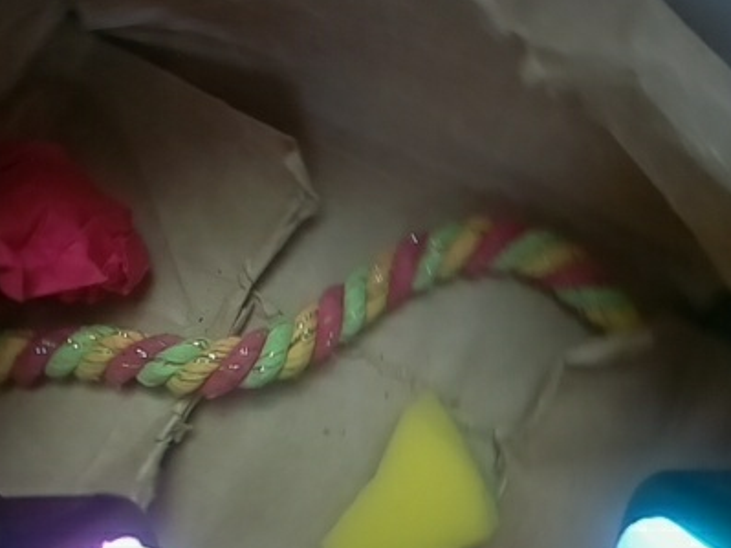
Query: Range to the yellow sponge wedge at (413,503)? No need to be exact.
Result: Maybe 18 cm.
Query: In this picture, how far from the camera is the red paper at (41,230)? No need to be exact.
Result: It's about 17 cm away.
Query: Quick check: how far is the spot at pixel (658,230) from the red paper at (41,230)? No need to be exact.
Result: My estimate is 20 cm.
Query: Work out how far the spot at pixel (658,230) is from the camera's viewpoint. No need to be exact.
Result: I'd say 21 cm.
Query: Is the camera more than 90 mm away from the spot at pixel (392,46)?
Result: Yes.
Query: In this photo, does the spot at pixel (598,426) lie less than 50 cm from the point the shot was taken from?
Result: Yes.
